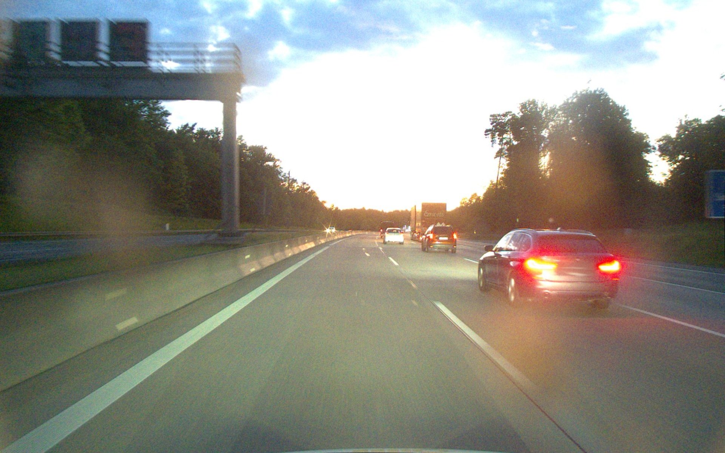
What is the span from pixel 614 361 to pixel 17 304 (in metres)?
6.28

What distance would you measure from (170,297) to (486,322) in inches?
214

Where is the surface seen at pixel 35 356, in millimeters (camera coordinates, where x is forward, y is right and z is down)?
(6048, -3305, 1262)

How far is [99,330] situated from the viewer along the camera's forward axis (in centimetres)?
757

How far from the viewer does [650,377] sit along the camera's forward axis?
6.07 m

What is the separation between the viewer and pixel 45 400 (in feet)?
16.4

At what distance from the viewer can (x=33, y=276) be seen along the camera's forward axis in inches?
267

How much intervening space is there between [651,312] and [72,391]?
9.37 metres

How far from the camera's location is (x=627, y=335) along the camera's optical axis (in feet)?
27.9

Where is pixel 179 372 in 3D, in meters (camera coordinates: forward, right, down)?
(5.95, -1.84, 1.40)

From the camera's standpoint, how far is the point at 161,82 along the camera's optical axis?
22.9 meters

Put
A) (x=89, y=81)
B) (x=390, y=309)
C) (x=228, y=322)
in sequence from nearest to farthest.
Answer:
(x=228, y=322) → (x=390, y=309) → (x=89, y=81)

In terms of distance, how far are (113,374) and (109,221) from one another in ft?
244

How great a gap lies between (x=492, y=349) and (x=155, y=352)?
3947 millimetres

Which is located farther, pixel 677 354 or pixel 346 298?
pixel 346 298

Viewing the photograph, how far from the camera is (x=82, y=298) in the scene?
24.4 ft

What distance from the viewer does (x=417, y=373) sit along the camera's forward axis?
19.8ft

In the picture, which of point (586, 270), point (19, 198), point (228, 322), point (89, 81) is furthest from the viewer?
point (19, 198)

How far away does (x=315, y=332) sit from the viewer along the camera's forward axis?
8251mm

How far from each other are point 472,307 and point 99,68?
754 inches

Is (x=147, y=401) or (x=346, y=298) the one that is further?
(x=346, y=298)

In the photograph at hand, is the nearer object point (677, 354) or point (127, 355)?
point (127, 355)

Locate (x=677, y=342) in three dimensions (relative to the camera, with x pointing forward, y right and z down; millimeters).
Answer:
(7939, 4019, 1488)
